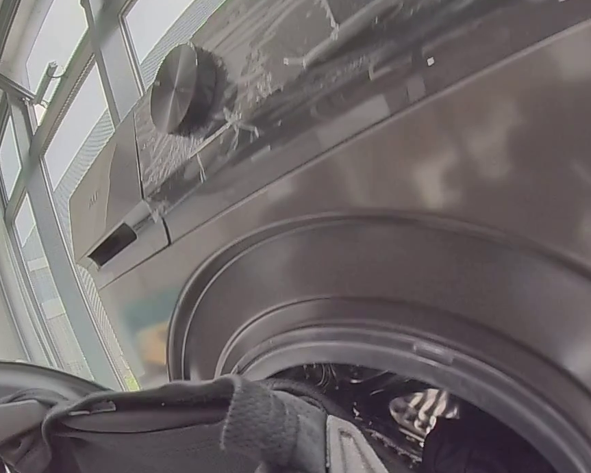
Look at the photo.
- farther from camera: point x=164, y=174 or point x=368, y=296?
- point x=164, y=174
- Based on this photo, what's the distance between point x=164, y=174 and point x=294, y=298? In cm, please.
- roughly 12.7 cm
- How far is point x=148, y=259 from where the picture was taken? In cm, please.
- roughly 29.9 cm
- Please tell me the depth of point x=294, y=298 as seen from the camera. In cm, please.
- roughly 22.3 cm
